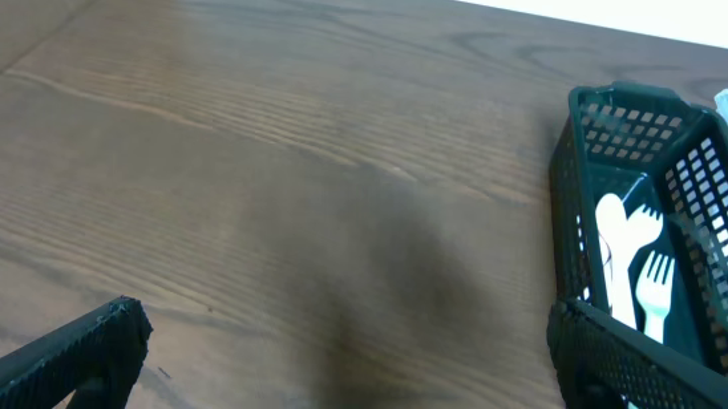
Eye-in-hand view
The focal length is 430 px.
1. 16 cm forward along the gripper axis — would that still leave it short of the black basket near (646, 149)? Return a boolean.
true
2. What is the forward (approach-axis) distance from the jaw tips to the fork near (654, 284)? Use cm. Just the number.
20.5
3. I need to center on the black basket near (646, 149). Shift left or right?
right
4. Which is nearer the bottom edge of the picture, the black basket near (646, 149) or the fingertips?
the fingertips
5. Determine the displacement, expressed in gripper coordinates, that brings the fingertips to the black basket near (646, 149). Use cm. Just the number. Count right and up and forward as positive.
(29.3, -9.2, 31.0)
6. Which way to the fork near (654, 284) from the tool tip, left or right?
right
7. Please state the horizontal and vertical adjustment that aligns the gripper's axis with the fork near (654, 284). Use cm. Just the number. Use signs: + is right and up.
(25.7, -16.8)
